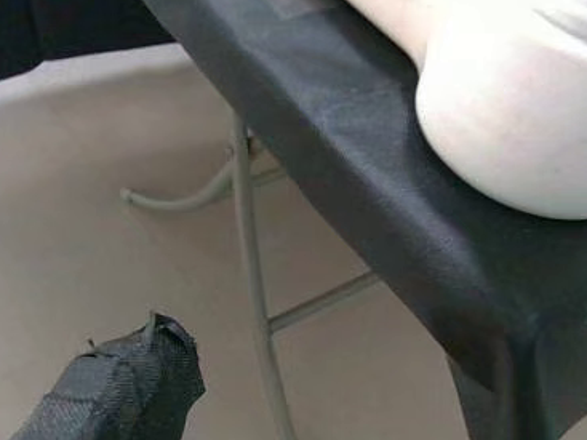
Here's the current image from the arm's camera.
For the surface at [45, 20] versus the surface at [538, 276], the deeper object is the surface at [45, 20].
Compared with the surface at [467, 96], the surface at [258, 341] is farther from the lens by 0.605 meters.
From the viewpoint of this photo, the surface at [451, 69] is 0.137 meters away.
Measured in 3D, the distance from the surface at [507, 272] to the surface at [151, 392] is 0.075 meters.
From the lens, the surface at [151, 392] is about 0.083 meters away.
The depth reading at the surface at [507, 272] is 0.126 meters.
